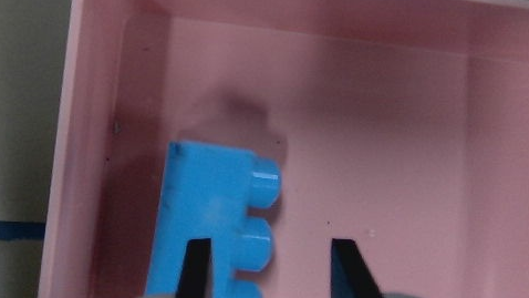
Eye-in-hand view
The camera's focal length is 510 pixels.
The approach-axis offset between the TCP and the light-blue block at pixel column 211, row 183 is 3.4 inches.
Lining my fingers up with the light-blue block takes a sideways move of 1.0 inches left.
